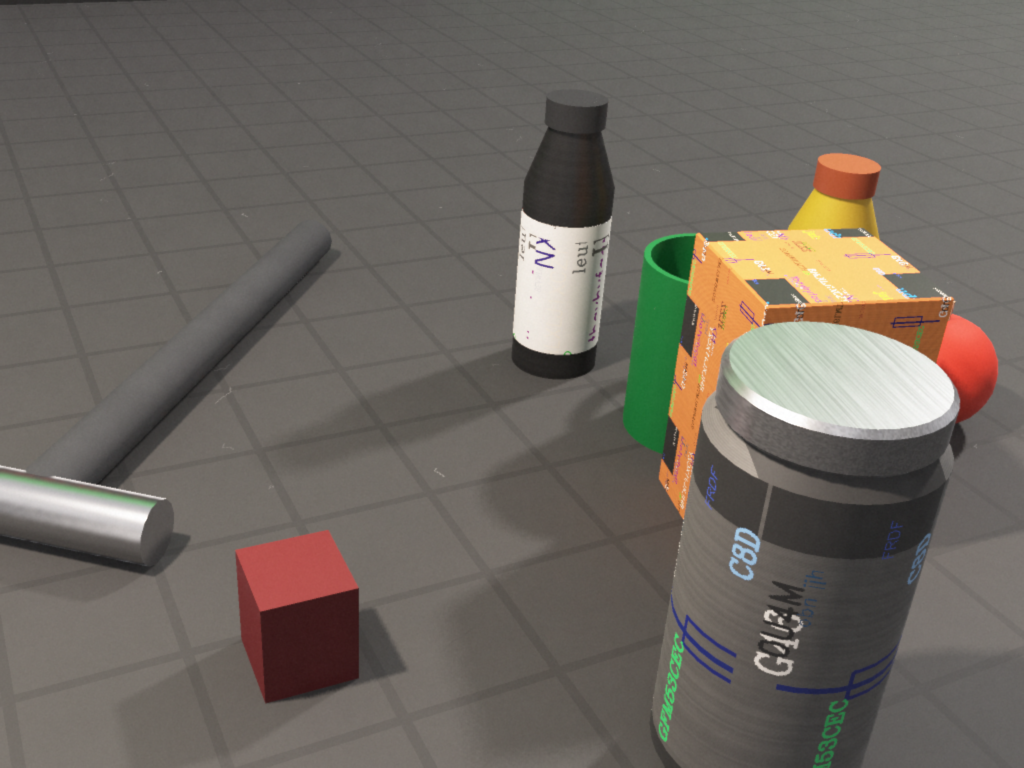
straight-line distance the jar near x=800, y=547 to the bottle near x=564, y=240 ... 0.29m
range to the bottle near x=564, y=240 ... 0.56m
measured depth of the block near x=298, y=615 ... 0.38m
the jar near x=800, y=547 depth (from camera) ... 0.30m
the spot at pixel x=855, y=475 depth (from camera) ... 0.29m
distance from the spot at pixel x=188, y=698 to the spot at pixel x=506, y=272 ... 0.39m
